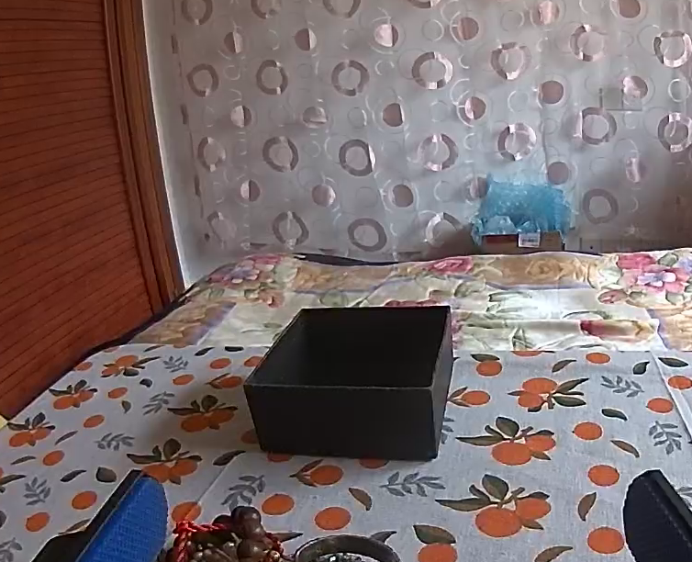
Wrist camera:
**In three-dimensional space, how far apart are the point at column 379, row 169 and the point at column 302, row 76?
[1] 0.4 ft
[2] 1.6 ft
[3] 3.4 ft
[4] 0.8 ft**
2

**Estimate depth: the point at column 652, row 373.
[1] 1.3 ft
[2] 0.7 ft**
1

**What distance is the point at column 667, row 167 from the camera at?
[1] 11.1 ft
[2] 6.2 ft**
2

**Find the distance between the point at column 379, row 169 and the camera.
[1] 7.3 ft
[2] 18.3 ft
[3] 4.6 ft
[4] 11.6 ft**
1

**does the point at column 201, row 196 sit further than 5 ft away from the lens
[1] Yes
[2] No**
1

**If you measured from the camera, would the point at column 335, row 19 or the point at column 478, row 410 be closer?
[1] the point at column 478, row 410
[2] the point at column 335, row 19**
1

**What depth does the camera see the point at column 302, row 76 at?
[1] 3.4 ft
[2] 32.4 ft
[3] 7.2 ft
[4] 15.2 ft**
3

